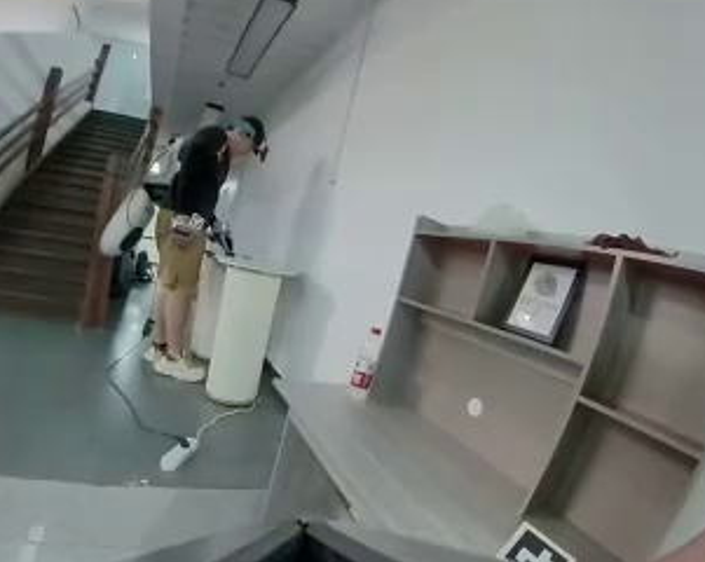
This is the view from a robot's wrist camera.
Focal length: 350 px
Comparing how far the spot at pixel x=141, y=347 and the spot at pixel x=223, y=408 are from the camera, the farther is the spot at pixel x=141, y=347.
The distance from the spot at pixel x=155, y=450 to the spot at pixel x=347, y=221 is 4.4 ft.
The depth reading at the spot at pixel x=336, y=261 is 5.8 ft.
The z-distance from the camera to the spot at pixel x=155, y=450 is 3.4 ft.
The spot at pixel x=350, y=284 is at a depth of 5.3 ft.
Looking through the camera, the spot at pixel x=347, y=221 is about 5.8 ft away.
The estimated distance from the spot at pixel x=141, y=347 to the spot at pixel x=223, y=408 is 3.0 ft.
